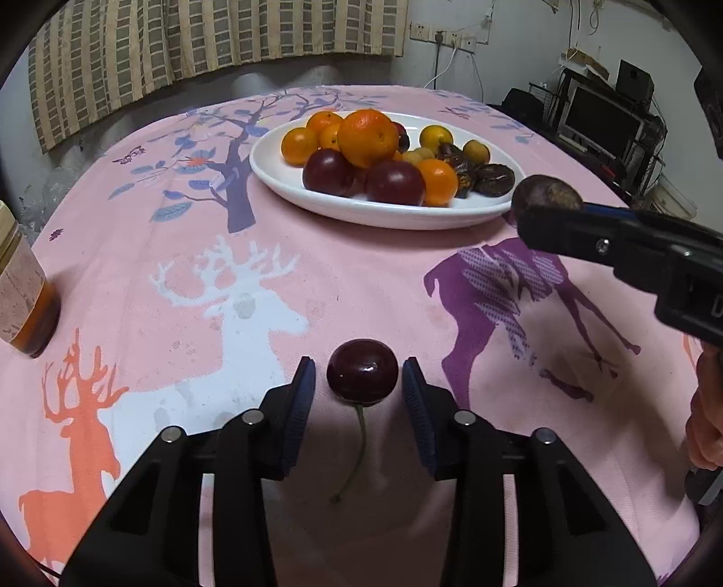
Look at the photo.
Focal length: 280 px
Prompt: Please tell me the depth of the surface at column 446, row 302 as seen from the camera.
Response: Its depth is about 15.4 centimeters.

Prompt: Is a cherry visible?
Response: Yes

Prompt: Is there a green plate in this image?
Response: No

